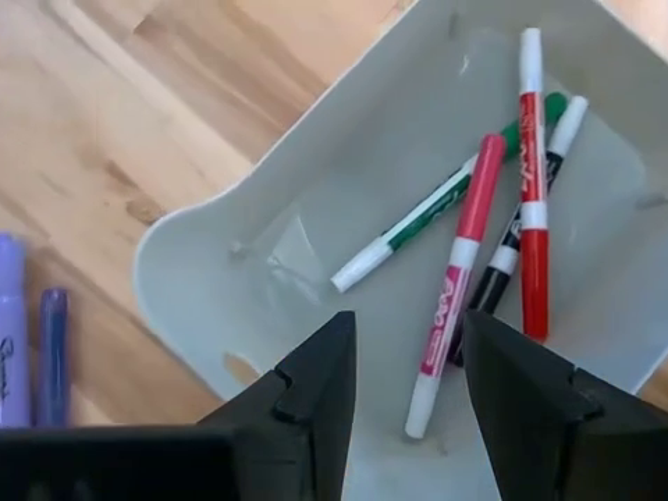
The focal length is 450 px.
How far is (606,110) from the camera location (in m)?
0.198

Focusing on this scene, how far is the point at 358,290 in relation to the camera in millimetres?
208

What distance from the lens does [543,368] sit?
7.0cm

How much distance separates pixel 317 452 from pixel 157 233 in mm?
96

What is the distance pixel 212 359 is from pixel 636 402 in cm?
11.6

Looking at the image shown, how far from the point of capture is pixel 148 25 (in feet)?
0.750

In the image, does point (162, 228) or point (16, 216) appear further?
point (16, 216)

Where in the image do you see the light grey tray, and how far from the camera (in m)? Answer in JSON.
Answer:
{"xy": [252, 265], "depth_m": 0.211}

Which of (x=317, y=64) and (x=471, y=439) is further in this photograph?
(x=317, y=64)

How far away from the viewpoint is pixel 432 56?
210mm

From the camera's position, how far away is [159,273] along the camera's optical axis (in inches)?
5.65

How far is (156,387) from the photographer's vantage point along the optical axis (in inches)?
8.44

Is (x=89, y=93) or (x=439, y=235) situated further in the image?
(x=89, y=93)

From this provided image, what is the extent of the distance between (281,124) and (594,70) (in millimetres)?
144

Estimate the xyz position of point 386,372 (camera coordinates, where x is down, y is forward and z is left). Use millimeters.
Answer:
(56, 204, -24)

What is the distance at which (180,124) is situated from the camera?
0.224 m

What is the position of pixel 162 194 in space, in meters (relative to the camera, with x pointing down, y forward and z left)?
(-0.027, 0.222, 0.081)

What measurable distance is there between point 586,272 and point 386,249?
0.094 meters
